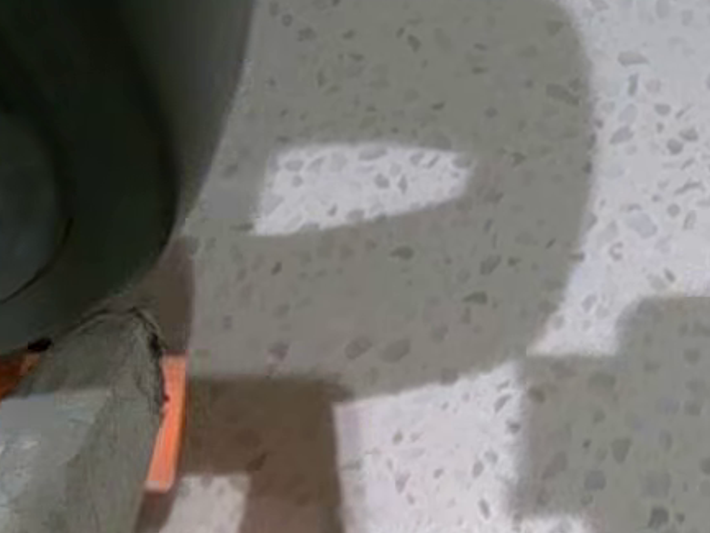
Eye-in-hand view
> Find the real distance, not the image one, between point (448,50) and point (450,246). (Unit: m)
Somewhere around 0.042 metres.
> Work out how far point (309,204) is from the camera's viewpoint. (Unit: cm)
I'd estimate 19.6 centimetres.
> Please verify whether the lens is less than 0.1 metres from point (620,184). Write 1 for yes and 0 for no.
0
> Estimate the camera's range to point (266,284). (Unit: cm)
Somewhere near 18.9 centimetres.
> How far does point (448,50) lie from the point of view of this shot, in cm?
20.7 centimetres from the camera.
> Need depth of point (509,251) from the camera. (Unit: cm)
I'd estimate 18.4 centimetres.
